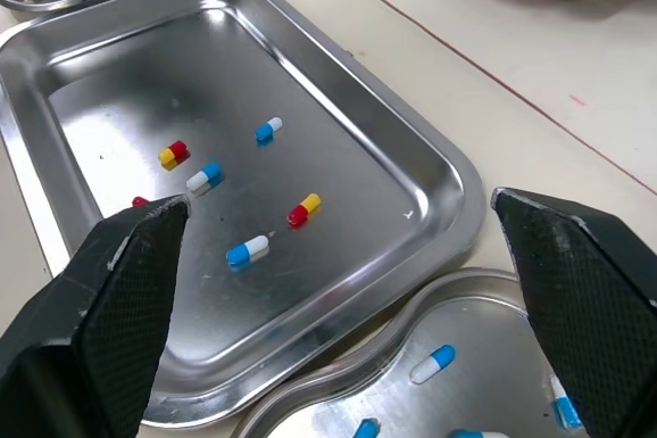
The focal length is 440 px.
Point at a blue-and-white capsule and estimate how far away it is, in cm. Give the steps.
Location: (442, 356)
Edges: (411, 379), (453, 349)
Apparent span = sqrt((453 - 411)^2 + (379 - 349)^2) = 52 px
Physical span ≈ 2.3 cm
Depth = focal length * physical span / apparent span = 440 * 2.3 / 52 = 19.5 cm
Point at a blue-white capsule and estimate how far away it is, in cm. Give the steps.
Location: (238, 256)
Edges: (227, 262), (267, 242)
Apparent span = sqrt((267 - 227)^2 + (262 - 242)^2) = 45 px
Physical span ≈ 2.3 cm
Depth = focal length * physical span / apparent span = 440 * 2.3 / 45 = 22.5 cm
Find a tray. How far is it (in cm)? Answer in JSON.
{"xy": [194, 57], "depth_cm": 33.2}
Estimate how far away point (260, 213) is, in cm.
24.8
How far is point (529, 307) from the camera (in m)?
0.090
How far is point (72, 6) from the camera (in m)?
0.332
